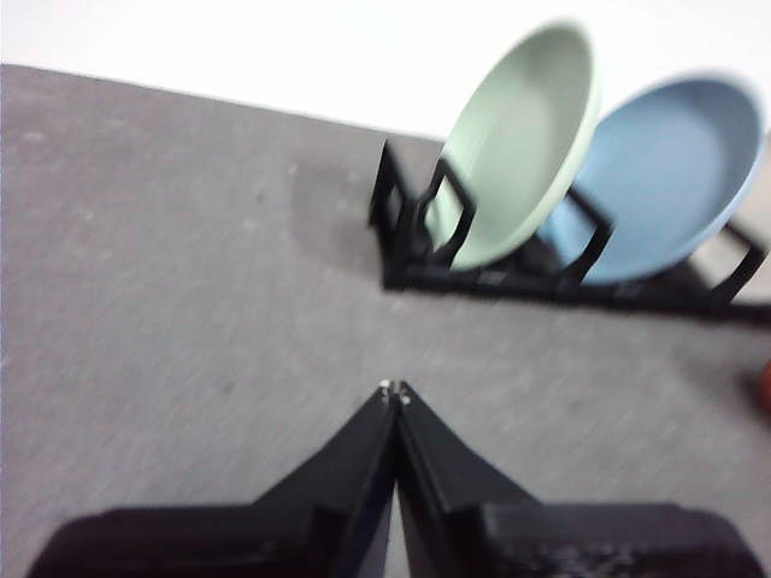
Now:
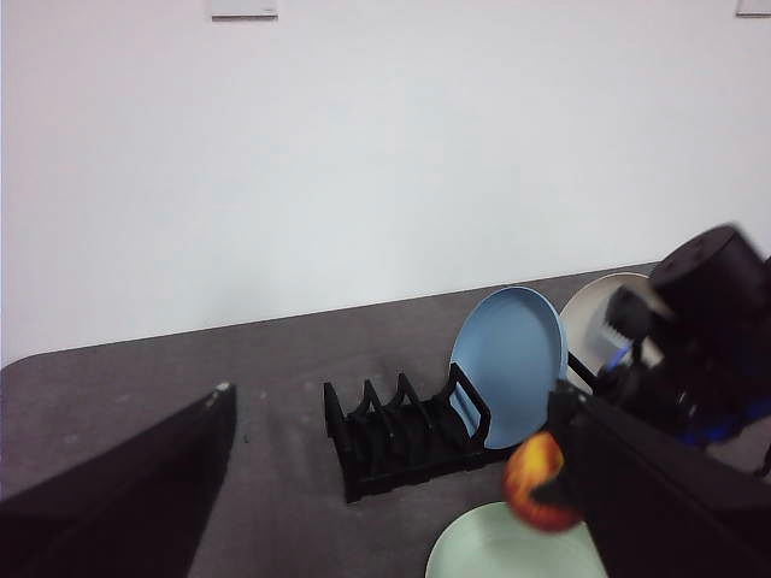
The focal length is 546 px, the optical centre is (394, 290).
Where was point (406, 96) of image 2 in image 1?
out of view
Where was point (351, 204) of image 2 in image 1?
out of view
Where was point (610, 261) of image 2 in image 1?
hidden
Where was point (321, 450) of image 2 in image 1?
[356, 235]
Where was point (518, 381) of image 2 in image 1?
[653, 206]
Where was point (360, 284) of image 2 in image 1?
[436, 107]
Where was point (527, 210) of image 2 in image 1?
[665, 71]
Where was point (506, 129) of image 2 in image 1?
out of view
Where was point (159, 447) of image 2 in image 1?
on the gripper
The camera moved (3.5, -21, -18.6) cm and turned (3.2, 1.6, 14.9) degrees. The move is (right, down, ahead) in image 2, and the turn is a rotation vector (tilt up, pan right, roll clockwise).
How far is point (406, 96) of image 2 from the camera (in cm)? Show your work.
Match in image 1: out of view, so can't triangulate
Estimated depth ≈ 84.4 cm
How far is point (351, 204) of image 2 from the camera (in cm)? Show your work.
Match in image 1: out of view, so can't triangulate
Estimated depth ≈ 89.7 cm
